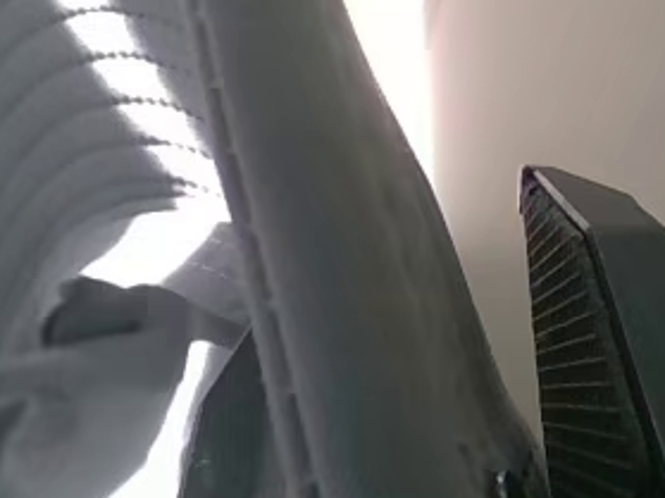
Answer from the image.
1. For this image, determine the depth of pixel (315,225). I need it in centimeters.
6.5 cm or so.
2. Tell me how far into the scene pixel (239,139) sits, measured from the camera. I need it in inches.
It's about 2.7 in away.
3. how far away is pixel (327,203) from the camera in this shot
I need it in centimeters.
Roughly 6.6 cm from the viewpoint.
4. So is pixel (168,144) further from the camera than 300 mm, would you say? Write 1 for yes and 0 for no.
0
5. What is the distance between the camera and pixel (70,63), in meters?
Depth: 0.238 m.
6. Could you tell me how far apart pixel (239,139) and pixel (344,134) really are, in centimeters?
Somewhere around 0.8 cm.
